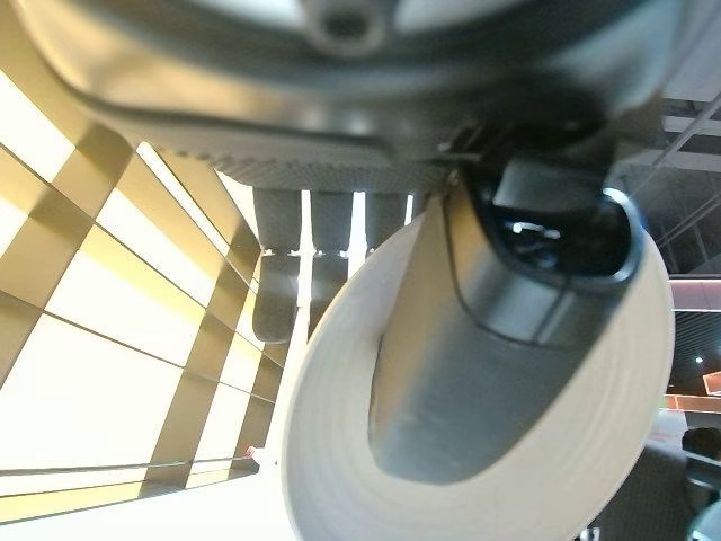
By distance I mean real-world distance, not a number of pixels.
How far apart, point to point, are pixel [343, 380] and pixel [362, 369]?
Answer: About 0.7 centimeters.
Say the depth of pixel [313, 505].
Answer: About 11.1 centimeters.
Pixel [80, 76] to pixel [313, 505], how far?
Answer: About 12.3 centimeters.
Could you work out the distance between pixel [64, 87] and pixel [628, 142]?
Answer: About 12.7 centimeters.
What's the depth to pixel [362, 369]?
Answer: About 10.7 centimeters.
